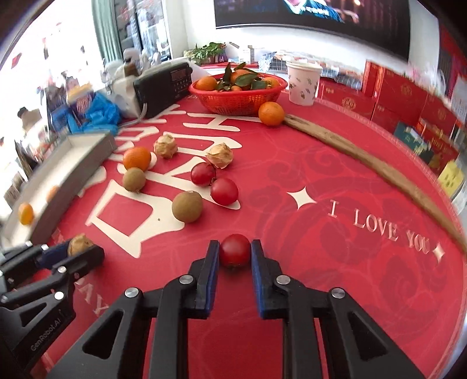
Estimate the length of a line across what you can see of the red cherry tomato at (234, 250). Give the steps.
Real span ≈ 2.3 cm
Edge pixels: (234, 267), (235, 233)
Apparent span = √((235 - 234)² + (267 - 233)²) = 34 px
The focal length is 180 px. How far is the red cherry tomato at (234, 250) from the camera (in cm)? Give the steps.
Depth = focal length × real span / apparent span = 180 × 2.3 / 34 = 12.2 cm
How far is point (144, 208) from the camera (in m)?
0.162
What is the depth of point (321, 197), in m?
0.158
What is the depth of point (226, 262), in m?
0.114
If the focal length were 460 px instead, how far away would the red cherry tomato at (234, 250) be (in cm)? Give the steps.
Depth = focal length × real span / apparent span = 460 × 2.3 / 34 = 31.1 cm
